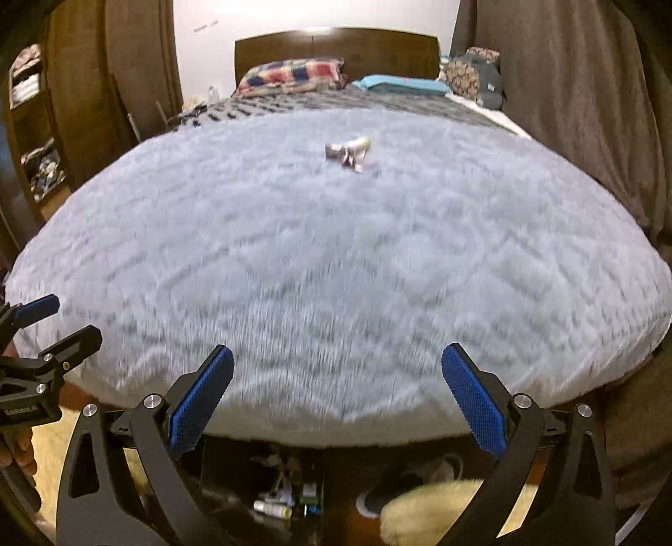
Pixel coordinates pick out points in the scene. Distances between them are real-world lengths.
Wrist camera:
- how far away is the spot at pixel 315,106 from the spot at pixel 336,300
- roughly 91.2 centimetres
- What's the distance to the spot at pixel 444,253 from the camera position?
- roughly 18.6 centimetres
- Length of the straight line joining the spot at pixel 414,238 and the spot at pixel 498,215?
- roughly 11.4 centimetres
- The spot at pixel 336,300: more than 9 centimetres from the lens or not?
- yep
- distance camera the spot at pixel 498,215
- roughly 22.4 centimetres
